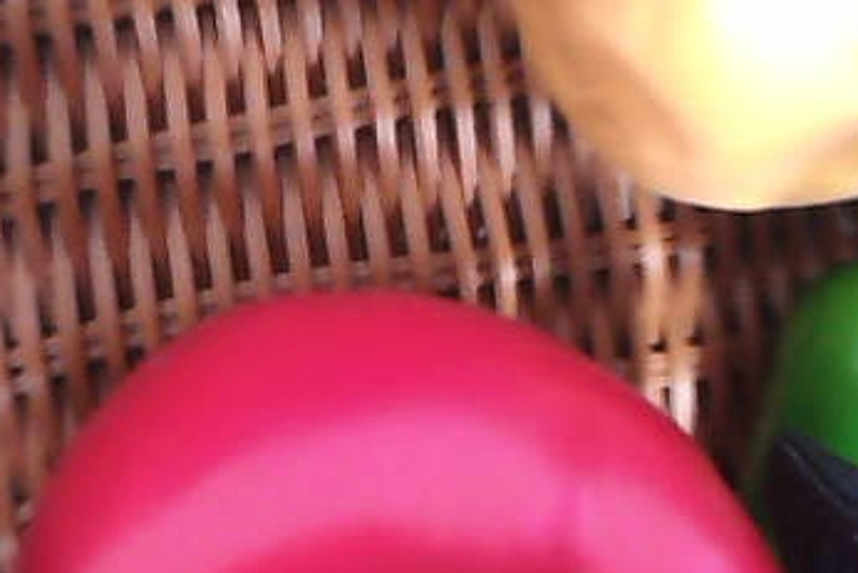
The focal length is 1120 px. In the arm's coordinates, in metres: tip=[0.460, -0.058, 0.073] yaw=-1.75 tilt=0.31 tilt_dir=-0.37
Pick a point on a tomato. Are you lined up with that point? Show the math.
Tomato: at (400, 559)
Going straight down, the gripper lands at: (364, 470)
Gap right in the image: about 0.000 m
Gap up in the image: about 0.004 m
Image right, in the arm's axes = (cos(yaw), sin(yaw)) = (cos(-1.75), sin(-1.75)) = (-0.178, -0.984)
Image up, in the arm's axes = (-sin(yaw), cos(yaw)) = (0.984, -0.178)
Move = gap right * image right + gap up * image up = 0.000 * (-0.178, -0.984) + 0.004 * (0.984, -0.178) = (0.004, -0.001) m
Target = tip + move = (0.460, -0.058) + (0.004, -0.001) = (0.464, -0.059) m
Length of the move = sqrt(0.004^2 + (-0.001)^2) = 0.004 m
Lined up (within 0.02 m)? 0.004 < 0.02, so yes
